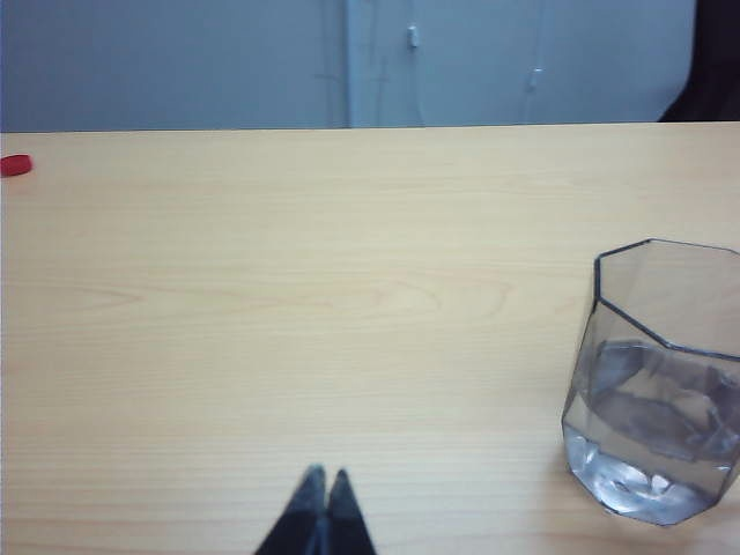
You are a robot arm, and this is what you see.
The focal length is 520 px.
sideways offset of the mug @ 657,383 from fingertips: right: 11 centimeters
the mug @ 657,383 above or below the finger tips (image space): above
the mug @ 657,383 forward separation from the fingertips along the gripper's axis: 8 centimeters
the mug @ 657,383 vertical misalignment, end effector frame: down: 4 centimeters
